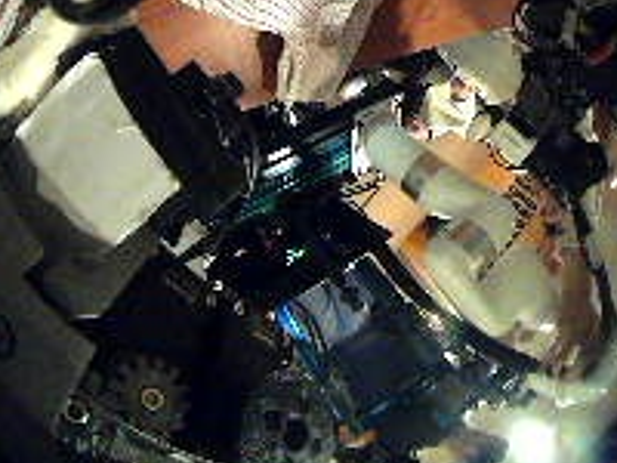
Is the surface at (x=368, y=297) in excess of 110cm from the lens? Yes or no?
=> no
Ranking the surface at (x=433, y=103) and the surface at (x=380, y=97) by distance from the camera, which comes out farther?
=> surface at (x=433, y=103)
From this vantage point, how far off is the surface at (x=387, y=165) (cm)?
=> 41.4
